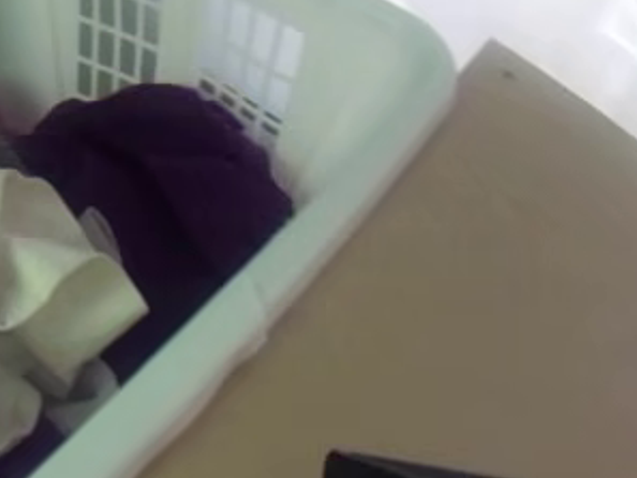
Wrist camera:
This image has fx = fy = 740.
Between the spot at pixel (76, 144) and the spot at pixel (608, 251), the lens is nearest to the spot at pixel (608, 251).
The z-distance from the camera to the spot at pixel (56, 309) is 13.2 inches.
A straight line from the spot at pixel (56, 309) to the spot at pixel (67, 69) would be 12.8 inches long.
